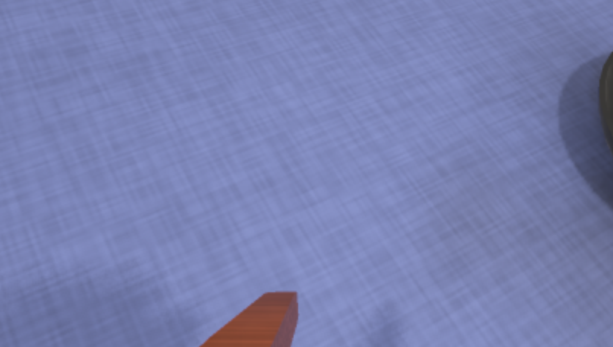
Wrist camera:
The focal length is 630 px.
the spot at pixel [555, 38] camera distance: 37.4 centimetres.
the spot at pixel [581, 12] vs the spot at pixel [260, 254] closest: The spot at pixel [260, 254].
the spot at pixel [533, 122] depth estimate: 33.2 centimetres.
